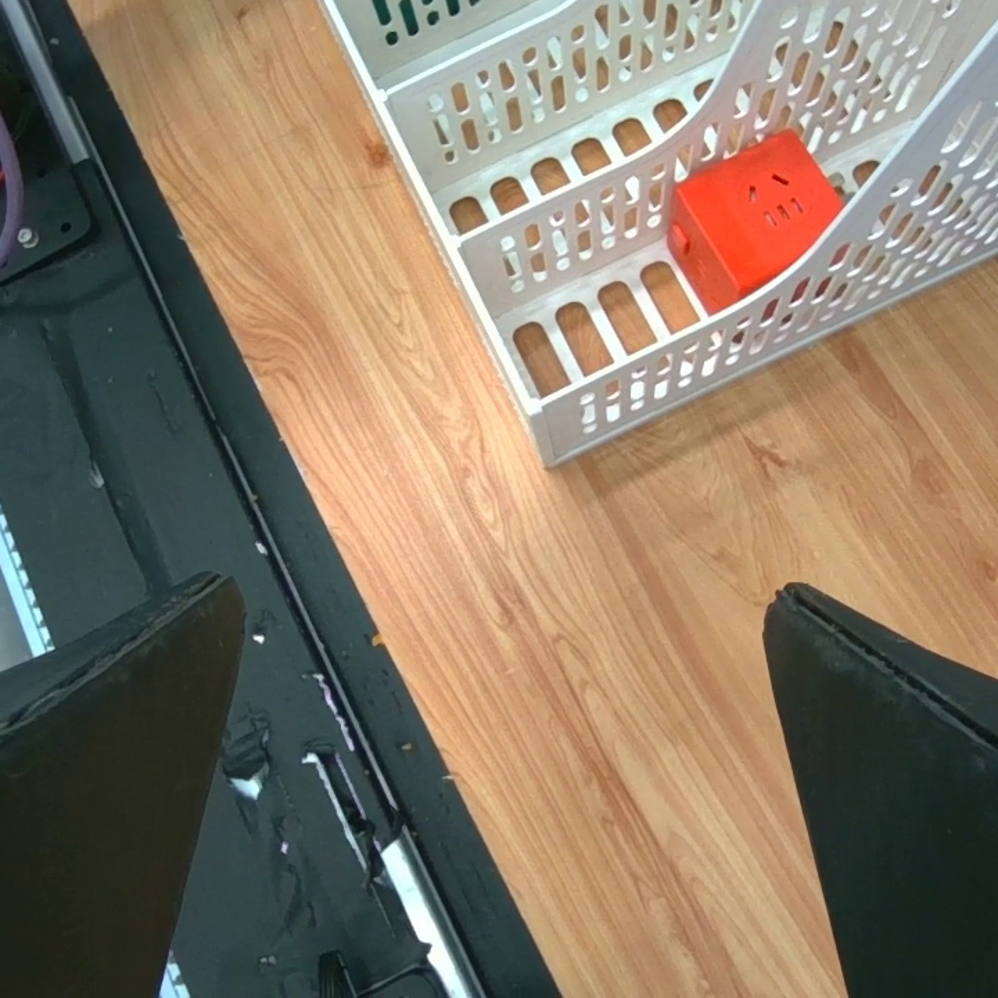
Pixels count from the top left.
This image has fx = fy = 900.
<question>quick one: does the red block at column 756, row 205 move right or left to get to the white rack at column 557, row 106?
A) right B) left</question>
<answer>B)</answer>
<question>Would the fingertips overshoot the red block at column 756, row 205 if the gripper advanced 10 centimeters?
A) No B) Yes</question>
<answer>A)</answer>
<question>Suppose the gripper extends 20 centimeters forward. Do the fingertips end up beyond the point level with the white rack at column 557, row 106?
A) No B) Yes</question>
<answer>A)</answer>
